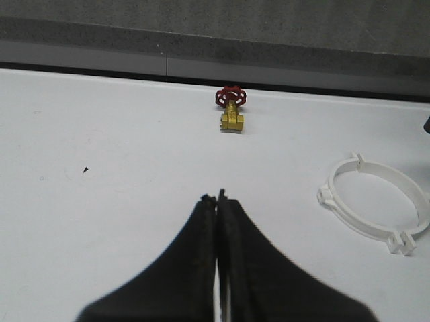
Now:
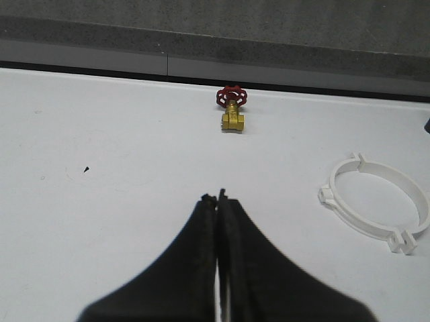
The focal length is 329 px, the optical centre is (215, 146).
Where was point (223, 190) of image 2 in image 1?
[223, 190]
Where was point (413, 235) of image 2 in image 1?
[412, 235]
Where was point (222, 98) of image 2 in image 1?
[221, 98]
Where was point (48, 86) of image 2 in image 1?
[47, 87]
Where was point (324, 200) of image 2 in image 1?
[323, 201]
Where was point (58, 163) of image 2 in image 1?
[57, 164]
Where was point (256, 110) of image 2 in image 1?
[256, 110]
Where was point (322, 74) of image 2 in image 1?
[322, 74]
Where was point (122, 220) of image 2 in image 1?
[121, 221]
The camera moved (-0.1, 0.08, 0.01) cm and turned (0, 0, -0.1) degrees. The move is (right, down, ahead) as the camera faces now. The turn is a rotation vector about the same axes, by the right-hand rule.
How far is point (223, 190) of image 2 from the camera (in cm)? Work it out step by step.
Same point in image 1: (223, 190)
Lens distortion: small
With the camera's turn undone = (223, 190) rotated by (0, 0, 0.1) degrees = (223, 190)
Parallax in x = 223 - 223 = 0 px, too small to triangulate
Depth by eye ≈ 41.4 cm
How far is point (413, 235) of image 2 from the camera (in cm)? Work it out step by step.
Same point in image 1: (412, 235)
Lens distortion: small
With the camera's turn undone = (412, 235) rotated by (0, 0, 0.1) degrees = (412, 235)
Parallax in x = 412 - 413 = -1 px, too small to triangulate
Depth by eye ≈ 40.9 cm
